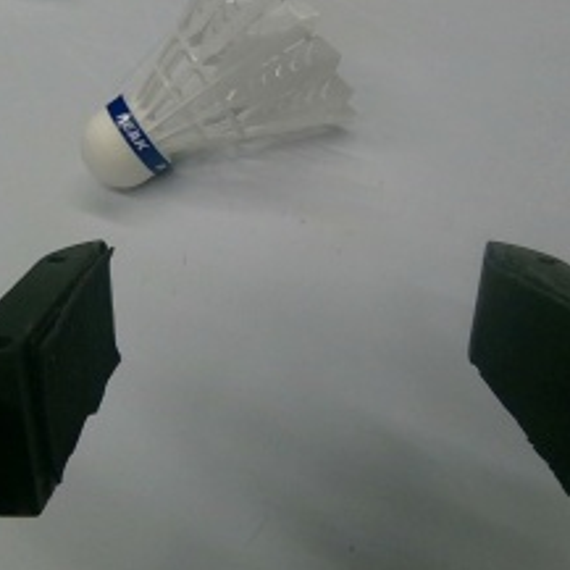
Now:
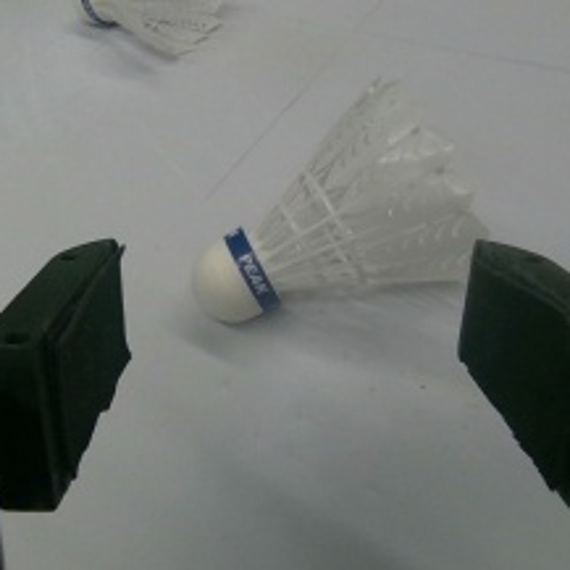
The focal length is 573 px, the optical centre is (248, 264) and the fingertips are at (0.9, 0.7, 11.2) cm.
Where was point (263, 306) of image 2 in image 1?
[151, 167]
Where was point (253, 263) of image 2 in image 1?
[129, 121]
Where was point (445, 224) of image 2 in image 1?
[296, 52]
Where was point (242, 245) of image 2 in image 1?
[120, 108]
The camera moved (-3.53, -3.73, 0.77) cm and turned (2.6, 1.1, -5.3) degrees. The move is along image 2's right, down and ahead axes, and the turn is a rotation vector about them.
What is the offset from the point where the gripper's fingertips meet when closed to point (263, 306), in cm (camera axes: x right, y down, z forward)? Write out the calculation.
In image 1: (151, 167)
Lens distortion: small
With the camera's turn undone = (151, 167) rotated by (-2.6, -1.1, 5.3) degrees = (149, 184)
Parallax in y = 184 - 306 = -122 px
Pixels from centre = 184 - 264 = -80 px
Depth = (focal length * move down - pixels from centre * move ahead) / parallax = (573 * (-3.73) - (-80) * 0.77) / (-122) = (-2137.29 - (-61.6)) / (-122) = -2075.69 / (-122) = 17.0 cm
Right of the camera = (x - centre x) * depth / focal length = (263 - 248) * 17.0 / 573 = 0.4 cm
Down from the camera = (y - centre y) * depth / focal length = (306 - 264) * 17.0 / 573 = 1.2 cm
Offset = (right, down, depth) - fingertips = (0.4, 1.2, 17.0) - (0.9, 0.7, 11.2) = (-0.5, 0.5, 5.8) cm
Between the fingers? no
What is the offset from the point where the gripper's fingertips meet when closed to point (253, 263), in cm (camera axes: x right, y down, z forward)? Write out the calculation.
In image 1: (129, 121)
Lens distortion: small
With the camera's turn undone = (129, 121) rotated by (-2.6, -1.1, 5.3) degrees = (131, 137)
Parallax in y = 137 - 263 = -126 px
Pixels from centre = 137 - 264 = -127 px
Depth = (focal length * move down - pixels from centre * move ahead) / parallax = (573 * (-3.73) - (-127) * 0.77) / (-126) = (-2137.29 - (-97.79)) / (-126) = -2039.5 / (-126) = 16.2 cm
Right of the camera = (x - centre x) * depth / focal length = (253 - 248) * 16.2 / 573 = 0.1 cm
Down from the camera = (y - centre y) * depth / focal length = (263 - 264) * 16.2 / 573 = 0.0 cm
Offset = (right, down, depth) - fingertips = (0.1, 0.0, 16.2) - (0.9, 0.7, 11.2) = (-0.8, -0.7, 5.0) cm
Between the fingers? no
